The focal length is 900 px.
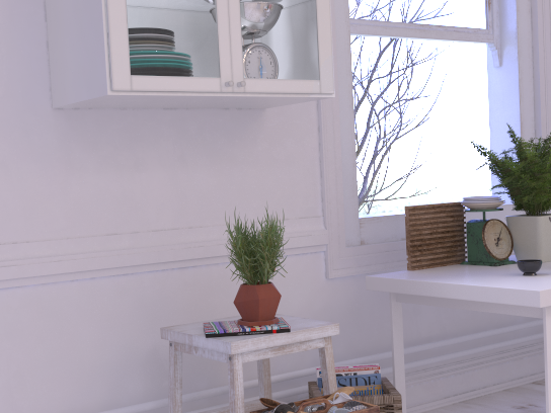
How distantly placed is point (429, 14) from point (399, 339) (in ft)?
5.09

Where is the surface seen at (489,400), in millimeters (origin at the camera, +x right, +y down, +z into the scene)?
(902, 818, 3789)

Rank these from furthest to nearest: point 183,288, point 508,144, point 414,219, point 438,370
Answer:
point 508,144
point 438,370
point 414,219
point 183,288

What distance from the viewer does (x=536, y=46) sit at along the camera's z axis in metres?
4.23

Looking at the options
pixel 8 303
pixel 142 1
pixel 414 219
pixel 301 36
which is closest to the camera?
pixel 142 1

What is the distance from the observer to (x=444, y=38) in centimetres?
403

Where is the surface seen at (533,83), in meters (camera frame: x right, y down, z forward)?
(1.20, -0.57, 4.25)

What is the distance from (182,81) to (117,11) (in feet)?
0.89

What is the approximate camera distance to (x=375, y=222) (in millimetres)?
3645

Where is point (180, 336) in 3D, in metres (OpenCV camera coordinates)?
(-0.29, 0.39, 2.69)

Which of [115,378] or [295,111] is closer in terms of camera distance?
[115,378]

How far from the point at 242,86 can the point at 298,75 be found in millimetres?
238

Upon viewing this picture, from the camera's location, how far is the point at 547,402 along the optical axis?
2.69 metres

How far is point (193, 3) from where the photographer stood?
2.63 m

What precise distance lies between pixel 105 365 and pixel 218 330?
52 centimetres

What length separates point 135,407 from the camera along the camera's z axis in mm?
2872

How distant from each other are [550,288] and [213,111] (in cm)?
127

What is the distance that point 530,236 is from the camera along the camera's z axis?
3323 mm

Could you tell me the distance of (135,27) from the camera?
2511 mm

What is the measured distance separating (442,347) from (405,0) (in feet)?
4.91

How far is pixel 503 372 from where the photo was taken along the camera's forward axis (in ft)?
13.2

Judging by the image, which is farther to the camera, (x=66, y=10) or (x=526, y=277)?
(x=526, y=277)

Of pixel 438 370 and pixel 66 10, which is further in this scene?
pixel 438 370
